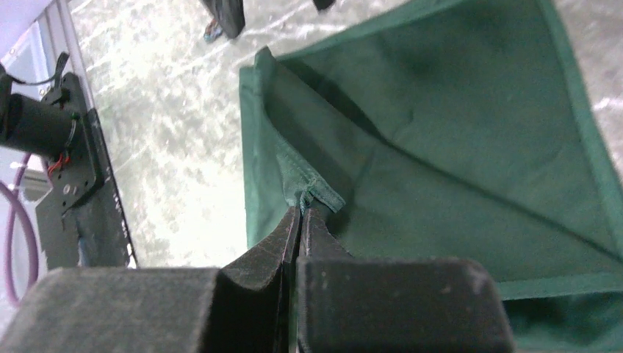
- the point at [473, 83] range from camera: 22.0 cm
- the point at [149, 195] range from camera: 32.5 cm
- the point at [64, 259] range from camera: 34.7 cm
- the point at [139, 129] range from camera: 35.8 cm
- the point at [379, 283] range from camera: 3.2 cm
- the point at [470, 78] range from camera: 22.2 cm
